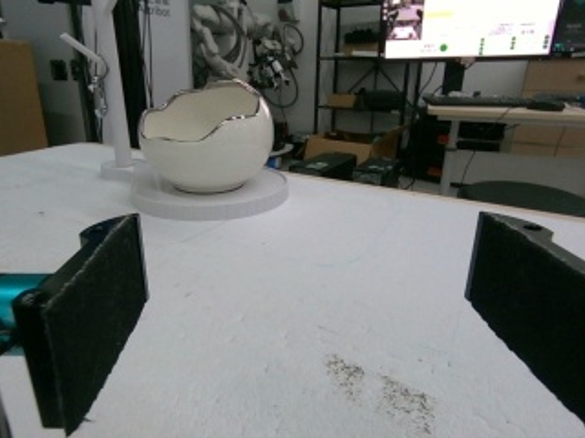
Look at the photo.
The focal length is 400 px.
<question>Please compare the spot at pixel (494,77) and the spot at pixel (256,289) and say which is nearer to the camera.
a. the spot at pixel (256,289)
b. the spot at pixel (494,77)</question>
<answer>a</answer>
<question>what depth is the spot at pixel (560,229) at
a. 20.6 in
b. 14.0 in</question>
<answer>b</answer>
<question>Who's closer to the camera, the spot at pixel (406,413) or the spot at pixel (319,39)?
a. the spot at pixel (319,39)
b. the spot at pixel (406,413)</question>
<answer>b</answer>
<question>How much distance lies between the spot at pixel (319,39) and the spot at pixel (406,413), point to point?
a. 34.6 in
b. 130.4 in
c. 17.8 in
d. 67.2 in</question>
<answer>b</answer>
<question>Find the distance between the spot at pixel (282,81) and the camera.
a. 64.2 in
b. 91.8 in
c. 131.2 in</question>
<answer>c</answer>
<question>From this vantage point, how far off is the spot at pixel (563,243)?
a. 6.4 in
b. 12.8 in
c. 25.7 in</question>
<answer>b</answer>
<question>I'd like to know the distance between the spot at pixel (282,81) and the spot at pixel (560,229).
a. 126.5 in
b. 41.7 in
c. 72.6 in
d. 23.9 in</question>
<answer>a</answer>
